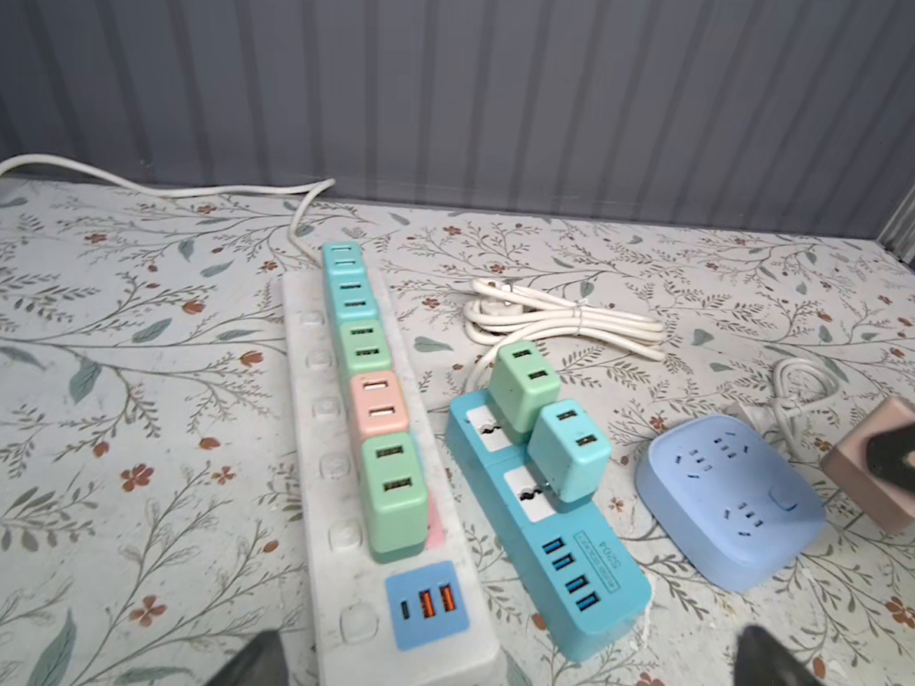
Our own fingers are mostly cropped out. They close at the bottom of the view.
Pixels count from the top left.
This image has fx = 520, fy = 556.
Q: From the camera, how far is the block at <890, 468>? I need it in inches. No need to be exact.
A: about 9 inches
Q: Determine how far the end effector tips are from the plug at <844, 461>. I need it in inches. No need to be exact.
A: about 8 inches
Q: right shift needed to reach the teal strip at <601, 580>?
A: yes
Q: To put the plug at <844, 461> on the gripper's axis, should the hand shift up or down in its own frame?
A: down
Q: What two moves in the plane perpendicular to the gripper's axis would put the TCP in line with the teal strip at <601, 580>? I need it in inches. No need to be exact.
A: right by 2 inches, down by 5 inches
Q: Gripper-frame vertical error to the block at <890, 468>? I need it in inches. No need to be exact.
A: down by 2 inches
